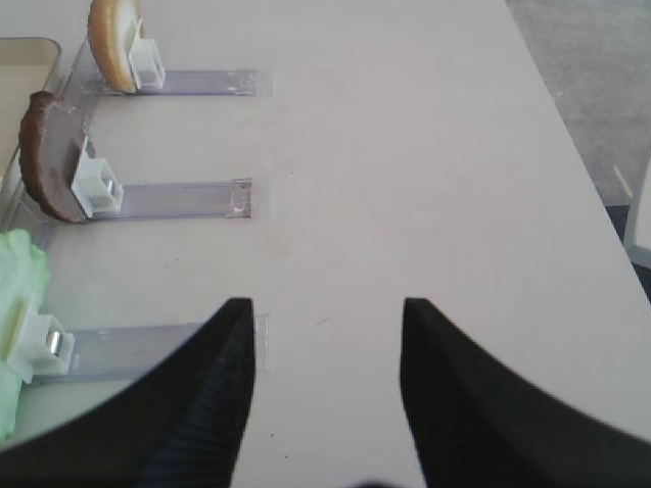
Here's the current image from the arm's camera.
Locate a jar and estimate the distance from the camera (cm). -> not in the image
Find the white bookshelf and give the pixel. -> white bookshelf not found
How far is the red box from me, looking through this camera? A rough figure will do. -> red box not visible
The spot at (x=4, y=313) is how far from the lettuce leaf located at (x=14, y=316)? A rough figure will do. -> approximately 1 cm
What depth would a depth sensor at the camera report for the meat patty? A rough figure will do. -> approximately 33 cm
